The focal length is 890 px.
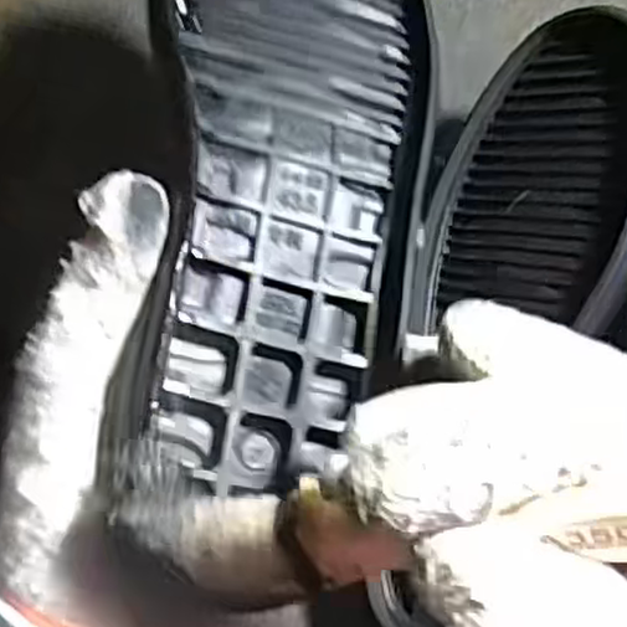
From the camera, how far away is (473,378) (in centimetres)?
24.4

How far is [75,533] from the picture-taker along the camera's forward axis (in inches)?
9.85

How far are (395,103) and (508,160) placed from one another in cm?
12.6

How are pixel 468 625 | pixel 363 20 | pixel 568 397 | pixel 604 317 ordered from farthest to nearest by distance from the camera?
pixel 604 317
pixel 363 20
pixel 568 397
pixel 468 625

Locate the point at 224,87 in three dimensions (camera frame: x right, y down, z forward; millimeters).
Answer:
(-30, -76, 298)

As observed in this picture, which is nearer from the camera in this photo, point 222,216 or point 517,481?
point 517,481

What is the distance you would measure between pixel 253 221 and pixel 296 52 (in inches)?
2.93

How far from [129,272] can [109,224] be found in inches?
0.59

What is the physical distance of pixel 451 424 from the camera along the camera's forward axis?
8.99 inches

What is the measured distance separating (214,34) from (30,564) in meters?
0.18

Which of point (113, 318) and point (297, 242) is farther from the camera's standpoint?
point (297, 242)

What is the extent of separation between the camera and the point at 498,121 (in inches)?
17.08

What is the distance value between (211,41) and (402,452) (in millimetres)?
176

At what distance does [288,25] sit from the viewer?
32.4 cm

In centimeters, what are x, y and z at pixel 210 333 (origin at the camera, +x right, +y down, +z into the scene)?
(-3.1, 0.6, 26.5)

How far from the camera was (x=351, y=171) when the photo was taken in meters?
0.30

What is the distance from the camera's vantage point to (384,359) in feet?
0.91

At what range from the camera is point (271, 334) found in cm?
28.1

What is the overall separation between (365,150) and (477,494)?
6.05 inches

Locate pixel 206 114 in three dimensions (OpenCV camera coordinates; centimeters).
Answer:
(-3.5, -6.5, 28.9)

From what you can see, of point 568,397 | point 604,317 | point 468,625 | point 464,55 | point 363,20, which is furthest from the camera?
point 464,55

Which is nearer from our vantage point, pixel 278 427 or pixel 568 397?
pixel 568 397

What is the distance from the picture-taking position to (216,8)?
31.7cm
